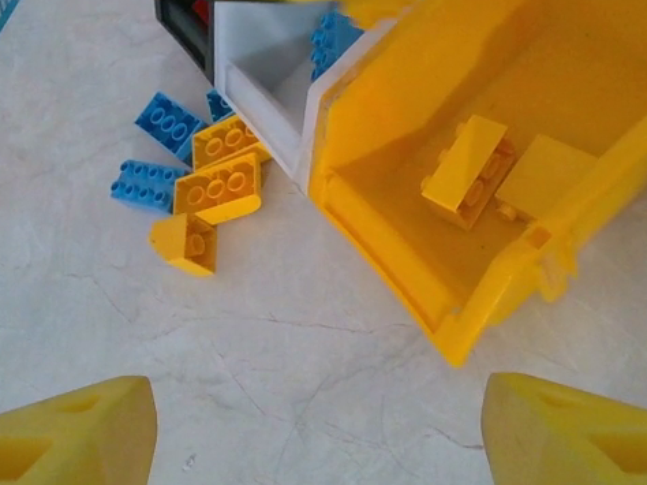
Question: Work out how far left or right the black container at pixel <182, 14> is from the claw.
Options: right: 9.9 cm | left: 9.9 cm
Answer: left: 9.9 cm

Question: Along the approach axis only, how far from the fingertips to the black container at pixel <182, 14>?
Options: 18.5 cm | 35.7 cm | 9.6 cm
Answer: 35.7 cm

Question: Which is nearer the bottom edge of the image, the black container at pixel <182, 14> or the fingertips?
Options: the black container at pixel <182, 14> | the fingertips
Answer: the fingertips

